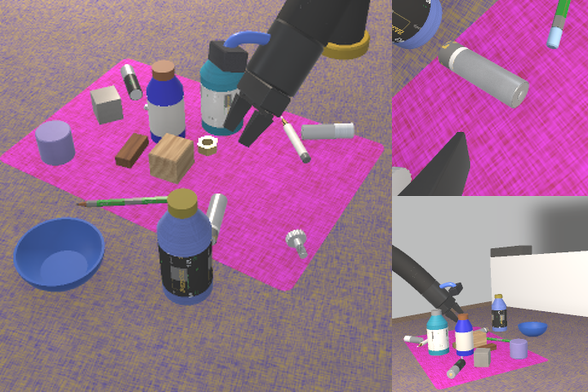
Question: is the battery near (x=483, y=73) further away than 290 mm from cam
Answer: no

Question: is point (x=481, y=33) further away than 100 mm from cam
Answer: yes

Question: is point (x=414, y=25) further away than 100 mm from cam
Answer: yes

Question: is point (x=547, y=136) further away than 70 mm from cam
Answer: yes

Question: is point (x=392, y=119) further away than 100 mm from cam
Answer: yes

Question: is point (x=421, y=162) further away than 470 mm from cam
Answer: no

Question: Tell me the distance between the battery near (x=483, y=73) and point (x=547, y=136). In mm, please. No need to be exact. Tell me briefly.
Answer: My estimate is 60 mm.

